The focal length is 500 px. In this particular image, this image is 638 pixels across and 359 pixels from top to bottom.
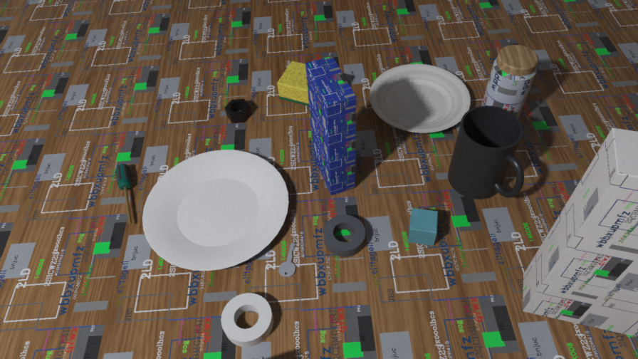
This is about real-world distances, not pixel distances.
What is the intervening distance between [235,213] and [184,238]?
3.22 inches

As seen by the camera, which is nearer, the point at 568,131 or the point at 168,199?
the point at 168,199

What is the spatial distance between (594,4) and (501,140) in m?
0.515

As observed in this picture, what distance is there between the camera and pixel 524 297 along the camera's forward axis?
2.090 ft

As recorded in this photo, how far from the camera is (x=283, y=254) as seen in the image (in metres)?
0.701

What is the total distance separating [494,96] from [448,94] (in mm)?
109

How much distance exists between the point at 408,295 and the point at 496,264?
131mm

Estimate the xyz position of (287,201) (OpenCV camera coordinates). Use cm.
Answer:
(-4.7, 3.2, 73.3)

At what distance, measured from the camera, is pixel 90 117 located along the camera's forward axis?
2.921 feet

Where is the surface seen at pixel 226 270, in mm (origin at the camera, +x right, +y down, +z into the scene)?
(-129, 126, 690)

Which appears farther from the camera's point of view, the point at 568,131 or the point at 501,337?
the point at 568,131

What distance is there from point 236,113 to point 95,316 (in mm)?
384

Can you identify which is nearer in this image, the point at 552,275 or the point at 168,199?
the point at 552,275

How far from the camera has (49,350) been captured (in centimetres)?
63.2

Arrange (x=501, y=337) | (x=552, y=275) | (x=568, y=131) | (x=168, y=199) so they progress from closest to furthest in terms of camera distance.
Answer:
(x=552, y=275) → (x=501, y=337) → (x=168, y=199) → (x=568, y=131)

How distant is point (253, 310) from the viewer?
0.649 metres

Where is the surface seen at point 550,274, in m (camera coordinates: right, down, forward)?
(0.257, 0.105, 0.551)

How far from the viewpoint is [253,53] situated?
978mm

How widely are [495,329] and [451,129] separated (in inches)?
13.50

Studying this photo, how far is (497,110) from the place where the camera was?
70.1 centimetres

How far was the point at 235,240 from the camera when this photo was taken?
2.343 feet

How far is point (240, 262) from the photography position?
675 mm

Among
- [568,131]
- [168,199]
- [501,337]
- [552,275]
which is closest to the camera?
[552,275]
